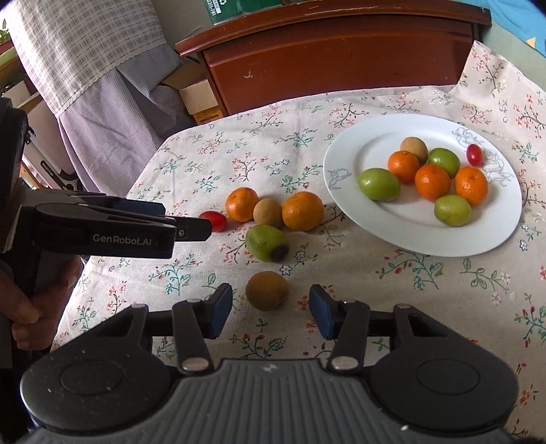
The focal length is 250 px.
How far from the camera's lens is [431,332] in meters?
0.066

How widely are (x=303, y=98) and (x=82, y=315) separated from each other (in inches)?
16.89

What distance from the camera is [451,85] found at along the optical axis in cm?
27.6

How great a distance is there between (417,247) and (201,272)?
0.571 ft

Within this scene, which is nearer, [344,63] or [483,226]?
[483,226]

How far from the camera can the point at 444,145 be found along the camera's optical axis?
0.222m

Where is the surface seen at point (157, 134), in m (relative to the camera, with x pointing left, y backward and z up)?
(0.273, -0.547, 0.233)

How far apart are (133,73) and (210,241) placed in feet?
1.597

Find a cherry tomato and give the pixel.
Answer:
(215, 219)

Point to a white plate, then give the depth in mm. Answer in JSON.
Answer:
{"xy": [347, 150], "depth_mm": 247}

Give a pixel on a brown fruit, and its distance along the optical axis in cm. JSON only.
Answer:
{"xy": [267, 290], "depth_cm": 16.3}

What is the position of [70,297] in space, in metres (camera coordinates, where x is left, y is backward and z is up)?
(0.247, -0.237, -0.085)

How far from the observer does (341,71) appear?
0.321 m

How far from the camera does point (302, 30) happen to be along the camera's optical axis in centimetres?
27.6

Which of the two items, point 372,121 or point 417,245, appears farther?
point 372,121

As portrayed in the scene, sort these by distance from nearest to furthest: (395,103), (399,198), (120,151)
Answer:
(399,198)
(395,103)
(120,151)

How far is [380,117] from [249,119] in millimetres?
207

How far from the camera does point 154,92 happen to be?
0.485m

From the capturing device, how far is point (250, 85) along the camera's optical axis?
1.197ft

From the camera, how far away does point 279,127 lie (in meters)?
0.343

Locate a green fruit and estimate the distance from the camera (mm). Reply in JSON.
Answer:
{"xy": [267, 243], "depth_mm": 187}
